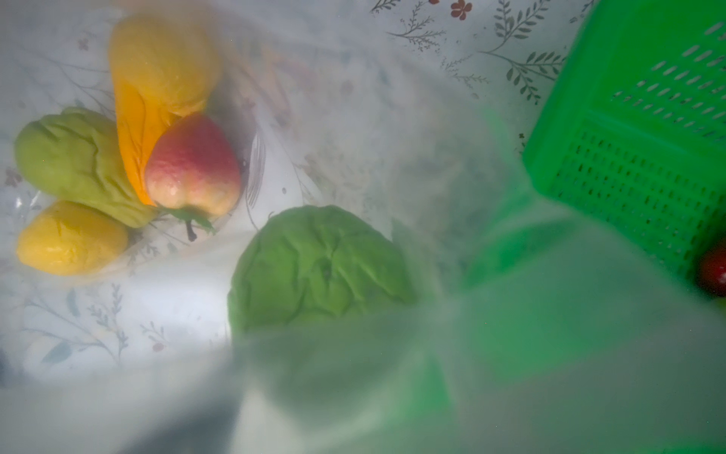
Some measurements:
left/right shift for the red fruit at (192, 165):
left by 4.1 inches
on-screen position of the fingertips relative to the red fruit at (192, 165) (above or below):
below
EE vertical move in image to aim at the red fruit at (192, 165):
up
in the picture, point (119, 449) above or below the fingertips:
below
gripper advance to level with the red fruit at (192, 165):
4.3 inches
